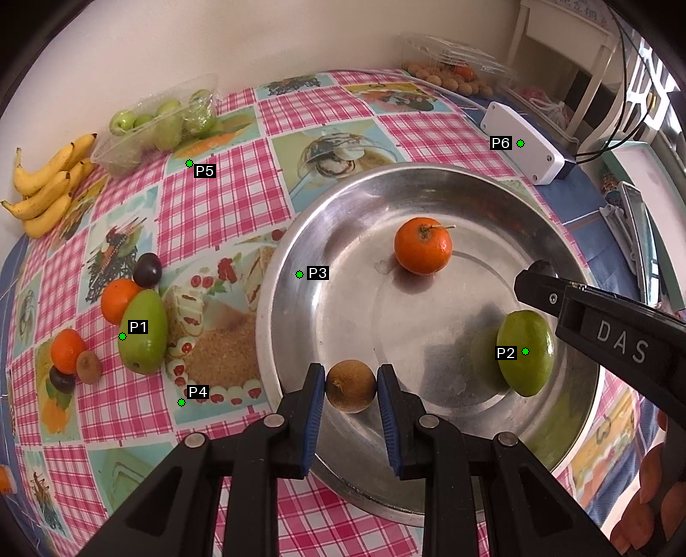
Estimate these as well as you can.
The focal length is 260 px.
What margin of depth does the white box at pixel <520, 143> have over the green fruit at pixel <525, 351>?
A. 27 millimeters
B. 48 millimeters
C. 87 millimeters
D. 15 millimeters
C
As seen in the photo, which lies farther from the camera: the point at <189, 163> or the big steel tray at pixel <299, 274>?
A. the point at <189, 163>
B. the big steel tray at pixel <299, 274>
A
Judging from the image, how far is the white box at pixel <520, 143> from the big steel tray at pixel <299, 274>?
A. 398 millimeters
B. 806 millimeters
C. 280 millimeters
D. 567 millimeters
C
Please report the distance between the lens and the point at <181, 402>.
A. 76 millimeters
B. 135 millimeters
B
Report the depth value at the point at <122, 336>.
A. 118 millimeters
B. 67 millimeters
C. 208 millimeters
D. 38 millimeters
A
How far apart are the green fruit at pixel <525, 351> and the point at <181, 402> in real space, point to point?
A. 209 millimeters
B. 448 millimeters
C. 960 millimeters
A
